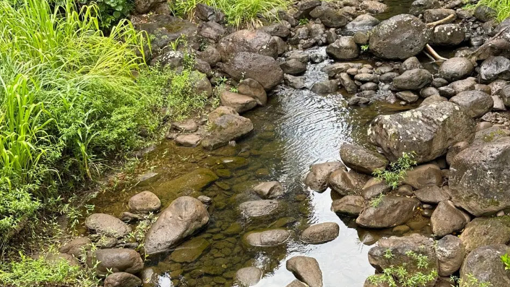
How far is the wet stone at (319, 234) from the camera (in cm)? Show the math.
Endpoints: (300, 237), (339, 229)
True span ~ 35.3 cm
Span in pixels = sqrt((339 - 300)**2 + (237 - 229)**2) = 40 px
Focal length ~ 520 px
Distance = focal length * true span / span in pixels = 520 * 35.3 / 40 = 458.9 cm
